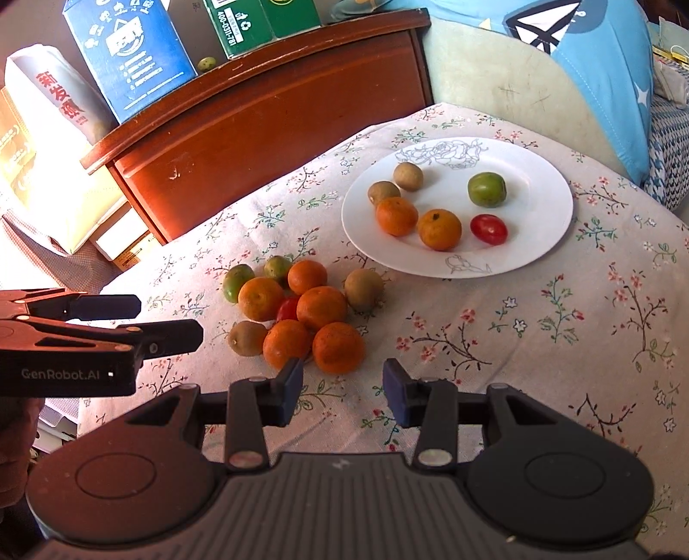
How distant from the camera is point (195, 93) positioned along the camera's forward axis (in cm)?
28.3

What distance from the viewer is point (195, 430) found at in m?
0.071

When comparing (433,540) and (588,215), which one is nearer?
(433,540)

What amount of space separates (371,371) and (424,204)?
15.7 centimetres

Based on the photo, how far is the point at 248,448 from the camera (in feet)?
0.198

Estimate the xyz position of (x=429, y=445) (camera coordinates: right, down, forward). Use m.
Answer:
(0.019, 0.034, 0.062)

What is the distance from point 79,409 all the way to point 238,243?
250 millimetres

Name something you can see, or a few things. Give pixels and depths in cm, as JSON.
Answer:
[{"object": "plate", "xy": [538, 241], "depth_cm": 19.2}]

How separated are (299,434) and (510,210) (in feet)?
0.748

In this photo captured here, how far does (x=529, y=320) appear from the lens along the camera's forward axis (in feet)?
0.568

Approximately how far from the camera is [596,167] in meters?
0.220

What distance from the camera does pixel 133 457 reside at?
0.160ft

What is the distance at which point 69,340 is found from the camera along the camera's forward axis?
91 mm

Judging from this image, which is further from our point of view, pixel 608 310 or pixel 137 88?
pixel 137 88

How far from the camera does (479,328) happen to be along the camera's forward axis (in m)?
0.183

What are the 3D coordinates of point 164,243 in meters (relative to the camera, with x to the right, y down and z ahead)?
(-0.248, -0.065, 0.402)

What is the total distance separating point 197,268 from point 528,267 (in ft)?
1.021
